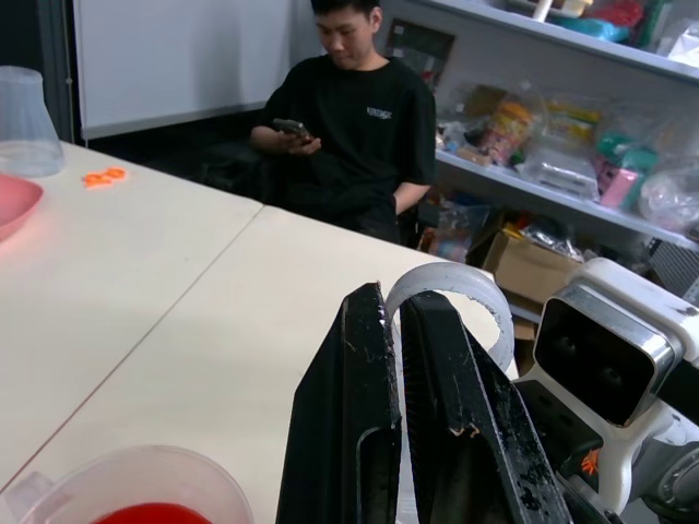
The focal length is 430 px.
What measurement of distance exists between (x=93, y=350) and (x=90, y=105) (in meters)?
0.777

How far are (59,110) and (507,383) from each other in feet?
3.575

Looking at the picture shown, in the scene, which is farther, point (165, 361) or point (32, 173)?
point (32, 173)

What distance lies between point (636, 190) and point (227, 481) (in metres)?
1.634

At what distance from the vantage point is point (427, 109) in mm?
1169

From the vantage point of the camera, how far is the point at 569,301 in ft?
0.480

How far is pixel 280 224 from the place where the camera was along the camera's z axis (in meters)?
0.675

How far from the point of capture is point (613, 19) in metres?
1.368

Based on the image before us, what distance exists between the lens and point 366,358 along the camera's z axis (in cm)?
6.9

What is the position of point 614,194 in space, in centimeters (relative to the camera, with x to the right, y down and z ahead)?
(89.8, -22.9, 144.6)

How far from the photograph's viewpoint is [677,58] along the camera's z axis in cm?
130.3

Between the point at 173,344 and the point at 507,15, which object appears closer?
the point at 173,344

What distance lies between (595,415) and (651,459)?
7.5 centimetres

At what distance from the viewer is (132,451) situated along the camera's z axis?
212 mm

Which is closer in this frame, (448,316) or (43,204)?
(448,316)

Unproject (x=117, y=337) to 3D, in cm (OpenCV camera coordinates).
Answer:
(-21.2, 6.9, 39.4)

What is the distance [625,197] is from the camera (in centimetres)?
144.7

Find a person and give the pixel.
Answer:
[350,120]
